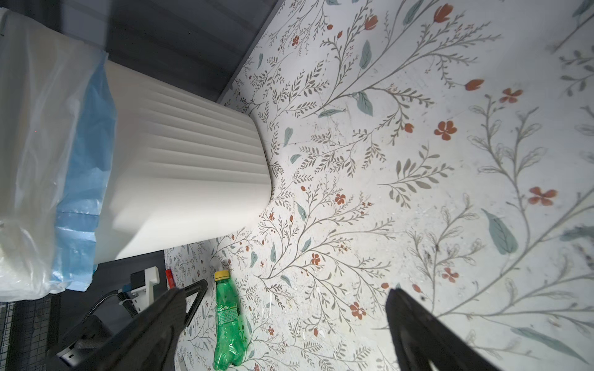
image from the wrist: is it up or down to get on the green bottle Down
Teleop check — nudging the hand 7 cm forward, would it still be short of the green bottle? Return a boolean. True
Is the green bottle on the left or right of the gripper as seen in the photo? Left
